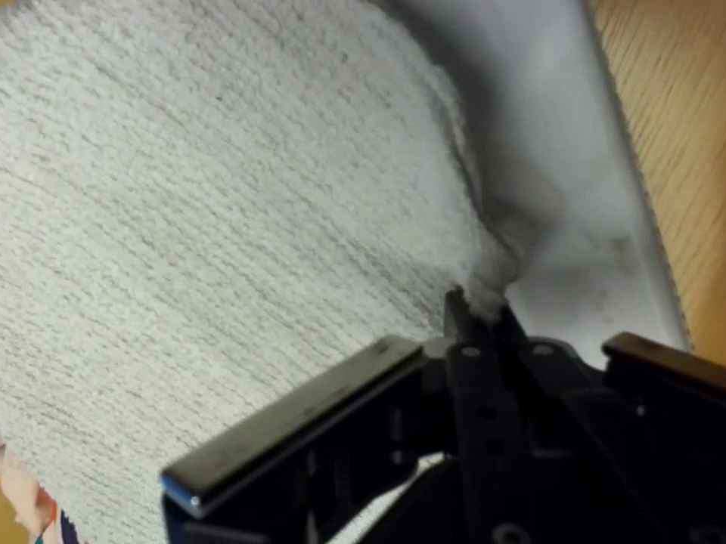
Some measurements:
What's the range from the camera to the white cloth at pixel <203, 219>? 18.2 cm.
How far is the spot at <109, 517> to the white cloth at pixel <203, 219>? 15.5 cm.
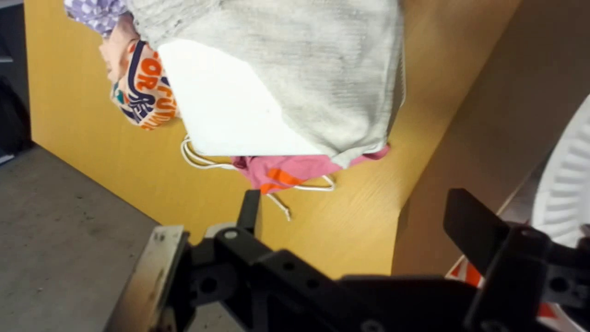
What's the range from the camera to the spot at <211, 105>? 42.8 cm.
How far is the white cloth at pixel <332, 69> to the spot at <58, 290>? 70.9 cm.
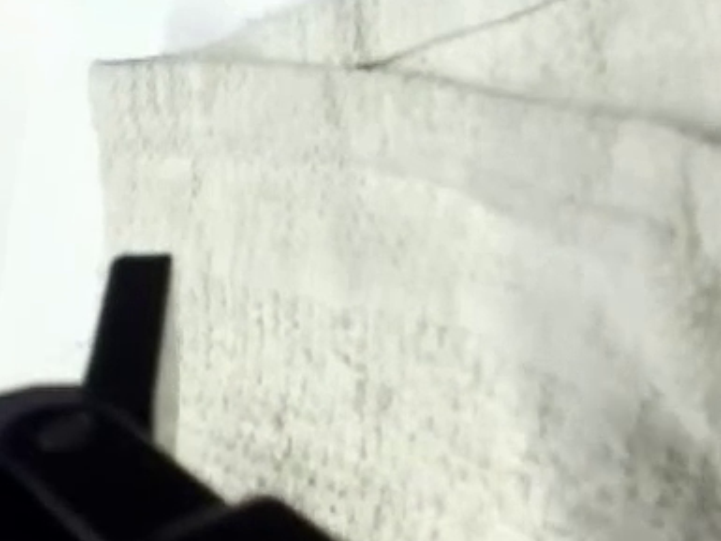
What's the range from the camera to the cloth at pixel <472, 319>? 21.6 cm.
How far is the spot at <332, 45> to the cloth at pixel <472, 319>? 6.0 cm.
